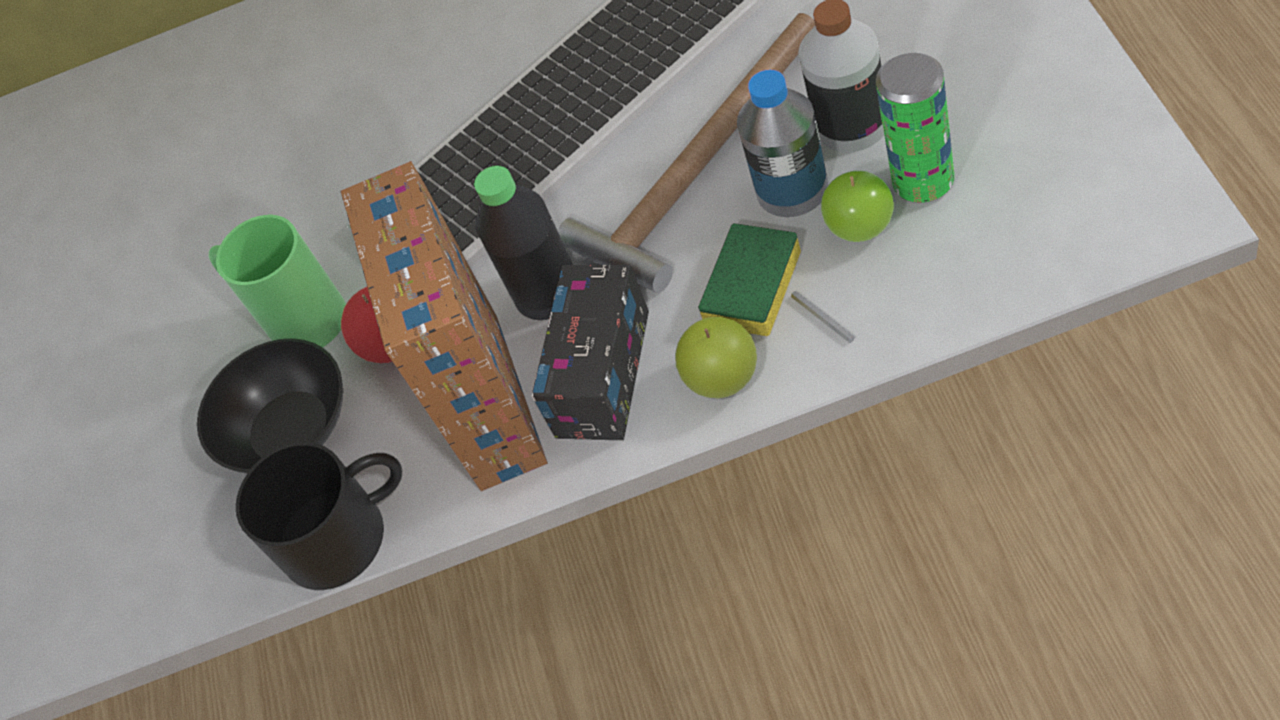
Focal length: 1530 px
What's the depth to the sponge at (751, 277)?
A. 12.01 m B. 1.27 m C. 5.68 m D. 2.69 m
B.
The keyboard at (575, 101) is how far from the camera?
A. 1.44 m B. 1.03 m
A.
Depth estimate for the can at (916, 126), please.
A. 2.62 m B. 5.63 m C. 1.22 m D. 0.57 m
C.
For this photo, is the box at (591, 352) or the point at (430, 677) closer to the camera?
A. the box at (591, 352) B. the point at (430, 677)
A.
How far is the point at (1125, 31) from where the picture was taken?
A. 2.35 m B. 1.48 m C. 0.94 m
A.
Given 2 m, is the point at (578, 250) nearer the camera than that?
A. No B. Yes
B.
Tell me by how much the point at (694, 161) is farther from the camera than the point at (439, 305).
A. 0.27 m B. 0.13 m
A.
